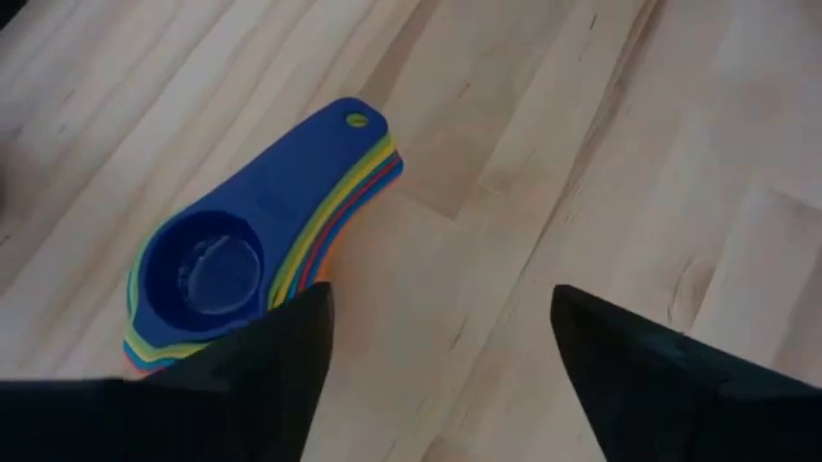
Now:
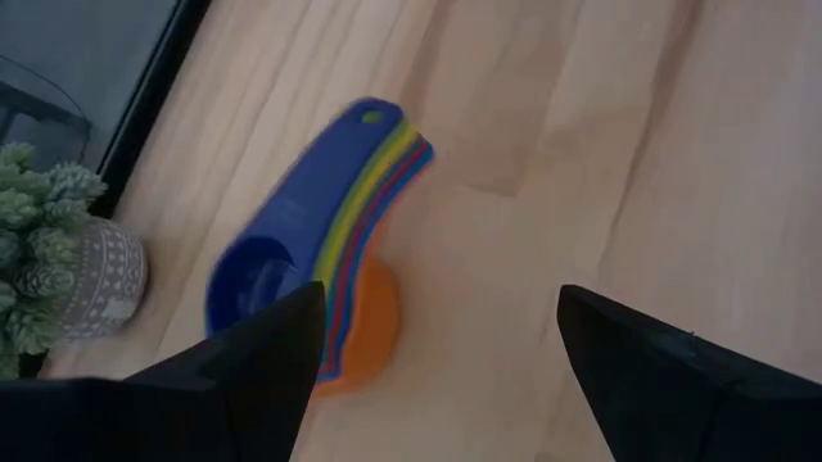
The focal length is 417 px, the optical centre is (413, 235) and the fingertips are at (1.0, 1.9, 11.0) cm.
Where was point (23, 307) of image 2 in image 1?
out of view
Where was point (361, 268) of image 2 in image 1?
[322, 264]
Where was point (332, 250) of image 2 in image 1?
[304, 244]
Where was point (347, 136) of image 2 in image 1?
[330, 134]
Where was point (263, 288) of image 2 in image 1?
[207, 261]
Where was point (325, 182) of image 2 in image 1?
[305, 174]
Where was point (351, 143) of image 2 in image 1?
[335, 142]
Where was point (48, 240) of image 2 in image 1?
out of view
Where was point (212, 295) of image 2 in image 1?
[149, 263]
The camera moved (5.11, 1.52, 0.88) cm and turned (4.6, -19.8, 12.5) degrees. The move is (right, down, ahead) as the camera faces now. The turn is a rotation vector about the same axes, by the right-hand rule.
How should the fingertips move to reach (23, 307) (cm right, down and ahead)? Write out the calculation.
Same point in image 1: out of view, so can't triangulate
Depth by eye ≈ 23.3 cm
Right of the camera ≈ -22.1 cm
Down from the camera ≈ 4.1 cm
Offset = (right, down, depth) - fingertips = (-22.1, 4.1, 23.3) - (1.0, 1.9, 11.0) = (-23.1, 2.2, 12.3) cm
Would the fingertips close on that exact spot? no
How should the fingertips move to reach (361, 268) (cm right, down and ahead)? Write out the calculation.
Same point in image 1: (322, 264)
Lens distortion: small
Without the rotation = (322, 264) rotated by (-4.6, 19.8, -12.5) degrees = (479, 301)
Shift in x = 479 - 361 = 118 px
Pixels from centre = 479 - 413 = 66 px
Depth = (focal length · move right - pixels from centre · move ahead) / shift = (417 · 5.11 - 66 · 0.88) / 118 = (2130.87 - 58.08) / 118 = 2072.79 / 118 = 17.6 cm
Right of the camera = (x - centre x) · depth / focal length = (361 - 413) · 17.6 / 417 = -2.2 cm
Down from the camera = (y - centre y) · depth / focal length = (268 - 235) · 17.6 / 417 = 1.4 cm
Offset = (right, down, depth) - fingertips = (-2.2, 1.4, 17.6) - (1.0, 1.9, 11.0) = (-3.2, -0.5, 6.6) cm
Would the fingertips close on that exact spot? no
